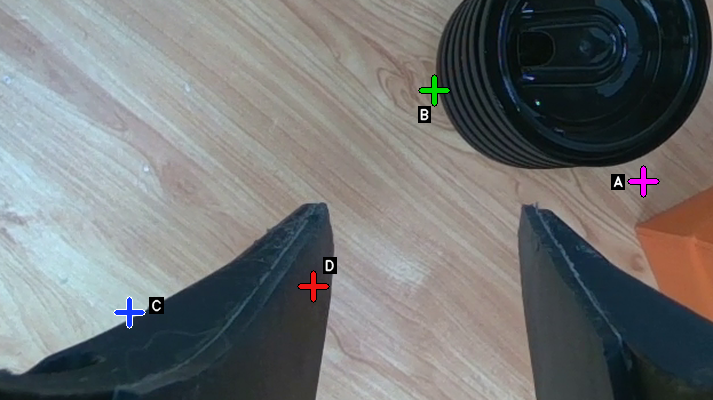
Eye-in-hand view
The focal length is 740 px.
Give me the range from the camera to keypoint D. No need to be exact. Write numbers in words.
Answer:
Five inches.
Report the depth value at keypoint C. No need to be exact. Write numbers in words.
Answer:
Thirteen inches.
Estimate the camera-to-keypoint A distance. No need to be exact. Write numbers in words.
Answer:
Fourteen inches.
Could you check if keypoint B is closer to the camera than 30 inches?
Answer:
Yes.
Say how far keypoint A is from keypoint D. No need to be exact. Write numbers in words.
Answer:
Eleven inches.
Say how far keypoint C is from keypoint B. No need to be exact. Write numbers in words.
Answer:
Seven inches.
